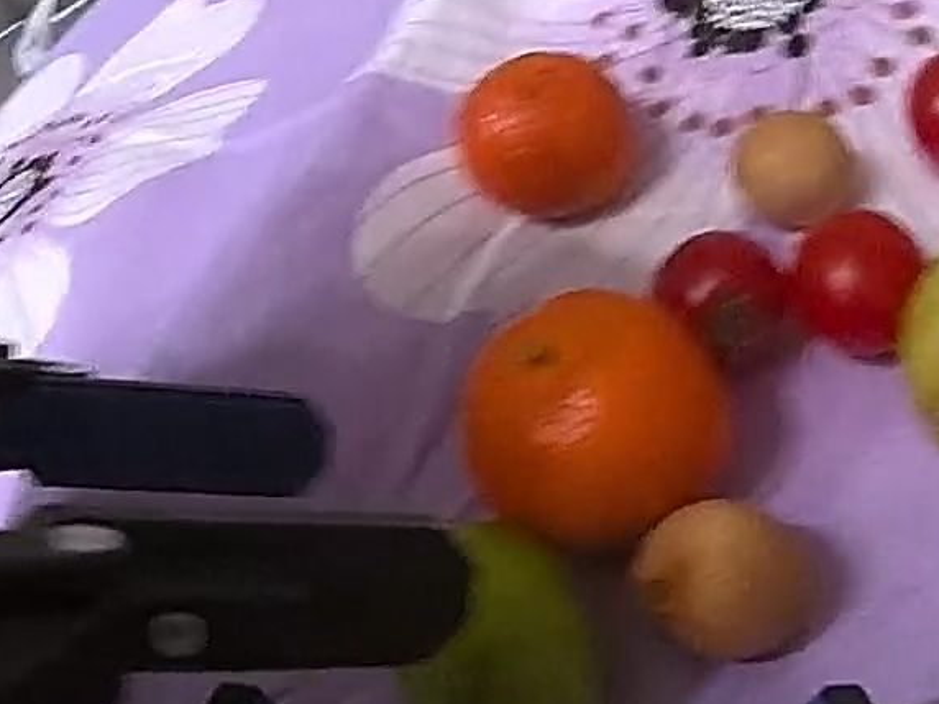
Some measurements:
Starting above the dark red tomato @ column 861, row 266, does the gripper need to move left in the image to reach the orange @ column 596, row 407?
yes
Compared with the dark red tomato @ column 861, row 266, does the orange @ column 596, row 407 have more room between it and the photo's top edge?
yes
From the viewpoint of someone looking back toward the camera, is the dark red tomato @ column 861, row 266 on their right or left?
left
